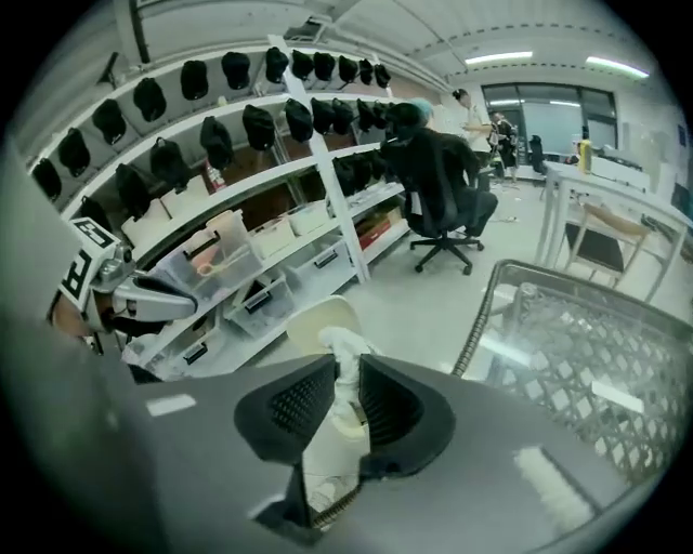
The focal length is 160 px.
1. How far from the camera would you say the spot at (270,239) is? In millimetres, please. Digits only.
832
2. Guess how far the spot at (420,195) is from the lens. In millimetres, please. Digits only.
913
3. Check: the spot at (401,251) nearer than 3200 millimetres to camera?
Yes.
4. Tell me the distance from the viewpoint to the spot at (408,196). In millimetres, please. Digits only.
1054
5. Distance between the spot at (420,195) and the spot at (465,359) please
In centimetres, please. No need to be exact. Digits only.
101
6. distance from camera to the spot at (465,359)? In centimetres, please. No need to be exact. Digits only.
16
